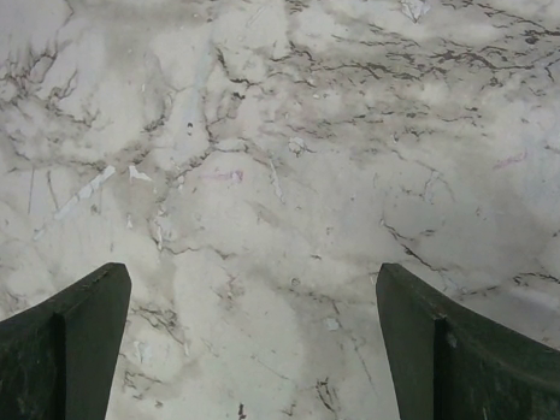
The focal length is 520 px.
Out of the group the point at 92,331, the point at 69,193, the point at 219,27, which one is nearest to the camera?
the point at 92,331

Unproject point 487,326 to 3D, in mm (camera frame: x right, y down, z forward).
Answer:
(38, 22, 97)

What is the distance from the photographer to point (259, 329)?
229 mm

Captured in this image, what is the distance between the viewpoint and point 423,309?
4.20 inches

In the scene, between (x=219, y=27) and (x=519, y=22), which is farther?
(x=219, y=27)

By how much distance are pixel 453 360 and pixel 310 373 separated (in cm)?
13.3

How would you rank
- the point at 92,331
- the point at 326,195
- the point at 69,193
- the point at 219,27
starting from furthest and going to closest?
the point at 69,193 > the point at 219,27 > the point at 326,195 > the point at 92,331

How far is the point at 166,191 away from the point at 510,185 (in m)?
0.158

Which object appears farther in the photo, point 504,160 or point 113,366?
point 504,160

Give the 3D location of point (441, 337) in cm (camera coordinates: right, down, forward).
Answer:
(2.9, 2.3, 9.6)

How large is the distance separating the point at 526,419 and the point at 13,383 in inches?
2.96

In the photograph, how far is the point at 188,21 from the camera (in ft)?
0.818

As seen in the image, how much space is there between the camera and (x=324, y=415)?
0.693 ft

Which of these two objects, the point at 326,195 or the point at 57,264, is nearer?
the point at 326,195

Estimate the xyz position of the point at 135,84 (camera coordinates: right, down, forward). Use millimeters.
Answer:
(-76, -65, 271)

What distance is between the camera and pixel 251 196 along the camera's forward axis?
0.230 m

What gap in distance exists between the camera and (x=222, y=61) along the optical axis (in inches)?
9.38

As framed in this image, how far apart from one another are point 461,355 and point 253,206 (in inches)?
5.96

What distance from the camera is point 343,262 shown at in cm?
20.6

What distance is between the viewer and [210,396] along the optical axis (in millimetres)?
246

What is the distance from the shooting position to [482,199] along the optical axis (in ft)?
0.578

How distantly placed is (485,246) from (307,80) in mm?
95

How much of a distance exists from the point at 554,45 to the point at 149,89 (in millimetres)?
184
